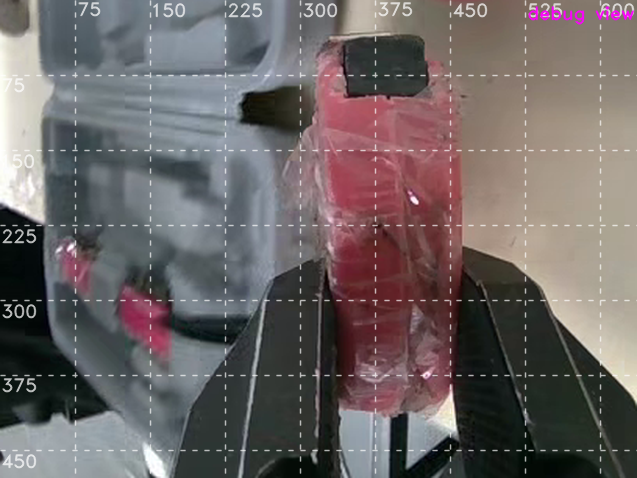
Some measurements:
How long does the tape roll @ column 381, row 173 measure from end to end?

Approx. 2 inches.

